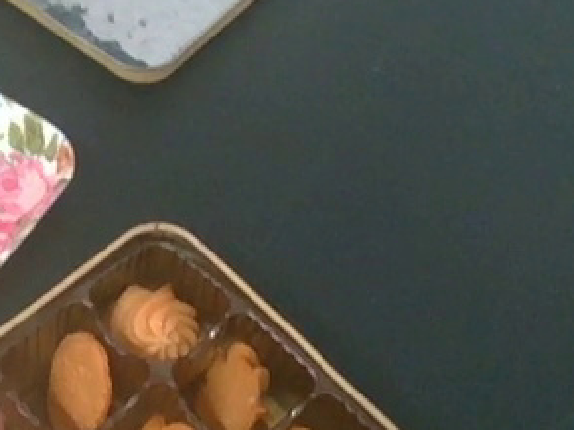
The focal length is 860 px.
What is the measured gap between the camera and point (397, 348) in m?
0.39

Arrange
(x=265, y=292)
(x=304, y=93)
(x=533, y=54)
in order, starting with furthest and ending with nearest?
1. (x=533, y=54)
2. (x=304, y=93)
3. (x=265, y=292)

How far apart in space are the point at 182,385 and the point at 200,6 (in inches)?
8.88

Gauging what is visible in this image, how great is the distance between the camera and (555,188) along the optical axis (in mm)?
464

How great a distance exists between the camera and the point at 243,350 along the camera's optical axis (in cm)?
32.1

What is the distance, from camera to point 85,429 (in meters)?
0.29

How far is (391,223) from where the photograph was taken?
1.389 feet

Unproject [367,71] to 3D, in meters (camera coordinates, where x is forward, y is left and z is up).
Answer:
(0.472, -0.039, 0.073)

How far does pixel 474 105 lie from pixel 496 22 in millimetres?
65

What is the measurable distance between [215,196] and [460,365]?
0.437ft

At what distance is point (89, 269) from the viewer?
0.30 metres

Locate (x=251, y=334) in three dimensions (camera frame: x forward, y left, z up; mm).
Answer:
(320, 14, -45)

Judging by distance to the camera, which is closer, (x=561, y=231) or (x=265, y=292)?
(x=265, y=292)

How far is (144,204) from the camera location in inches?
15.41

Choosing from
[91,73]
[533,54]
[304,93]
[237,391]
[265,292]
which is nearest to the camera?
[237,391]

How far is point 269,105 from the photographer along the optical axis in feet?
1.45

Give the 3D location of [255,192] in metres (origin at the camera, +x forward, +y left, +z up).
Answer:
(0.411, 0.016, 0.010)

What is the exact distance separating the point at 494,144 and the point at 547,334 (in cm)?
10.5

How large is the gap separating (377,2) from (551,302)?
190 millimetres

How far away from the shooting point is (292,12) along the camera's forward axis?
0.48 m

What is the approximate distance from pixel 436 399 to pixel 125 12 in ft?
0.80

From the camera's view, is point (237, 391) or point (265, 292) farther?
point (265, 292)
